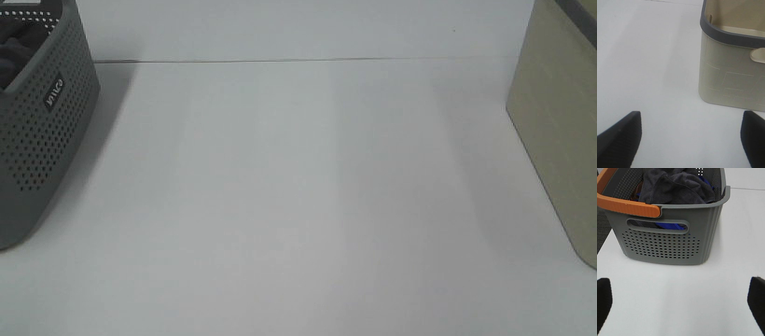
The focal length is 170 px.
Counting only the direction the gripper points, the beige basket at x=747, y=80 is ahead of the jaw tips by 0.19 m.
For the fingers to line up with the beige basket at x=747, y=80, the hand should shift 0.10 m right.
